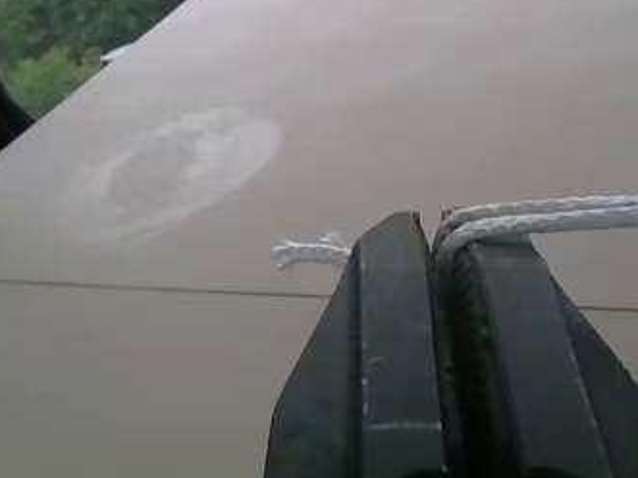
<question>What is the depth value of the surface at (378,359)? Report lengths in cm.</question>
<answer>Roughly 6.8 centimeters.</answer>
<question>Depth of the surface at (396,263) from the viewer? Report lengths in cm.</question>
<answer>Close to 8.1 centimeters.</answer>
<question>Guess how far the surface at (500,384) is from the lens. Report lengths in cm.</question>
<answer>That's 6.5 centimeters.</answer>
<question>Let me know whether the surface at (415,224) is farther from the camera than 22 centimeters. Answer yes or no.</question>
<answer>no</answer>
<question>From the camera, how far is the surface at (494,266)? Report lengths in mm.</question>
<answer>78 millimeters or so.</answer>
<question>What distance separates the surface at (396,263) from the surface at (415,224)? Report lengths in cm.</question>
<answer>1.0 centimeters or so.</answer>
